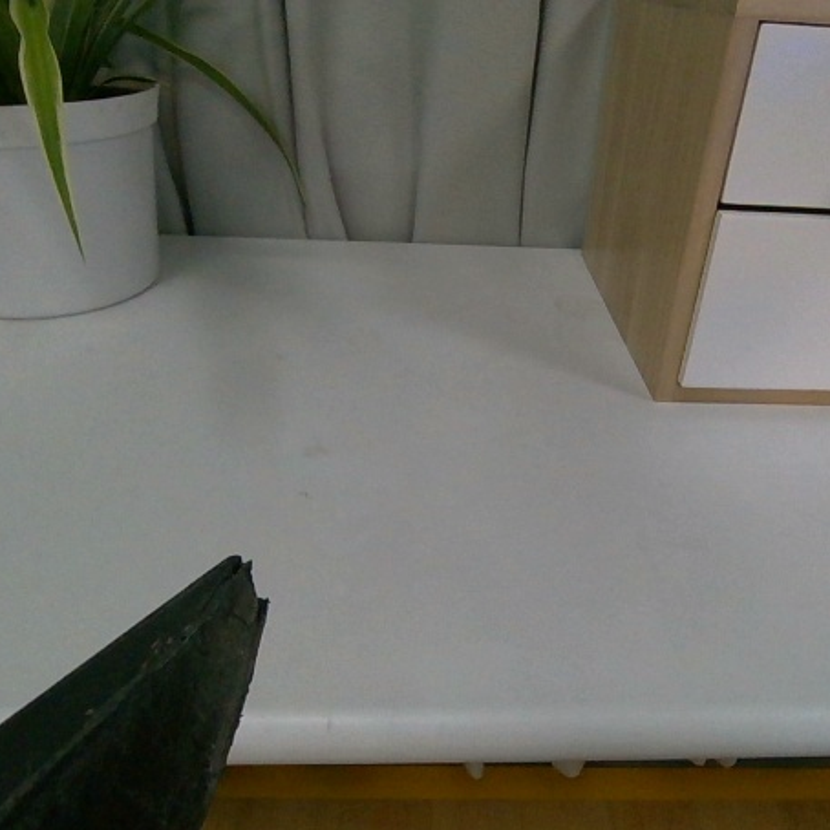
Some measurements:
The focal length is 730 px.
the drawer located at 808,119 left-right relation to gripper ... right
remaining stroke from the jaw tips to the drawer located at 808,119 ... 12 inches
